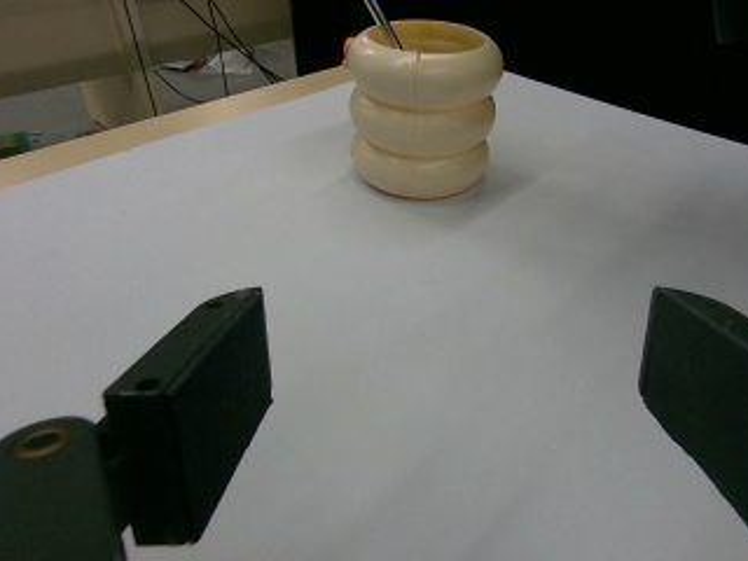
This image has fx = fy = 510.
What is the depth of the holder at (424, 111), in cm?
33.9
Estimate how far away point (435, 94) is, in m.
0.307
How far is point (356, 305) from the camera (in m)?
0.278
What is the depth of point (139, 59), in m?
1.466
